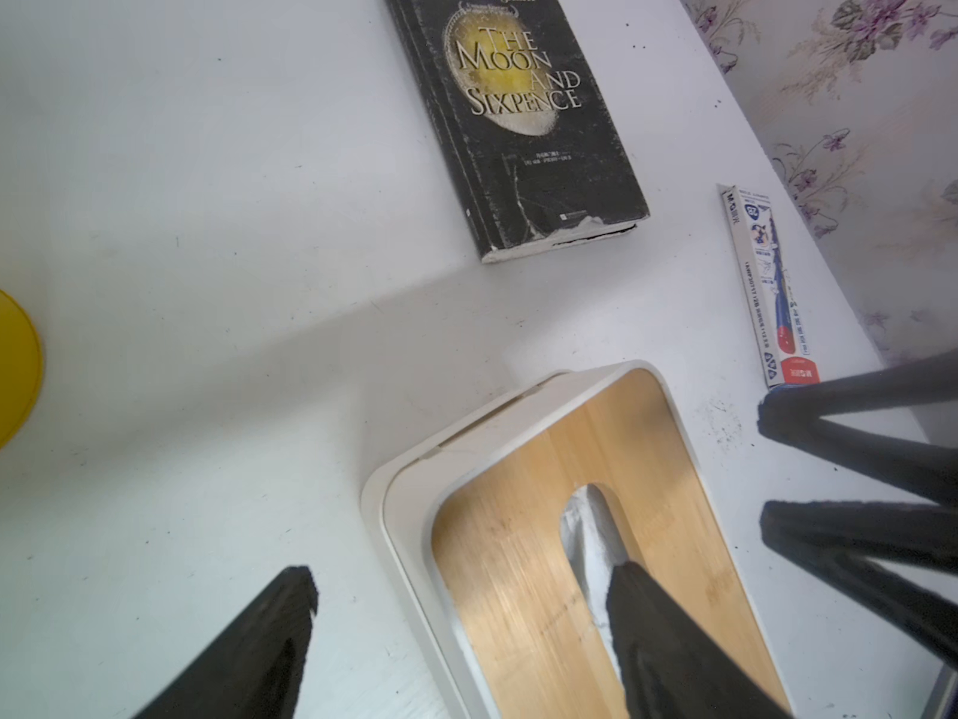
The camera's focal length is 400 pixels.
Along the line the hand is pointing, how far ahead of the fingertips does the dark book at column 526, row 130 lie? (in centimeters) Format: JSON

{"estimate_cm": 27.2}

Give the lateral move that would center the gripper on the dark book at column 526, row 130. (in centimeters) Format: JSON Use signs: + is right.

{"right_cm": 4.5}

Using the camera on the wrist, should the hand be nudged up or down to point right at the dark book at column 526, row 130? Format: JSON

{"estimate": "up"}

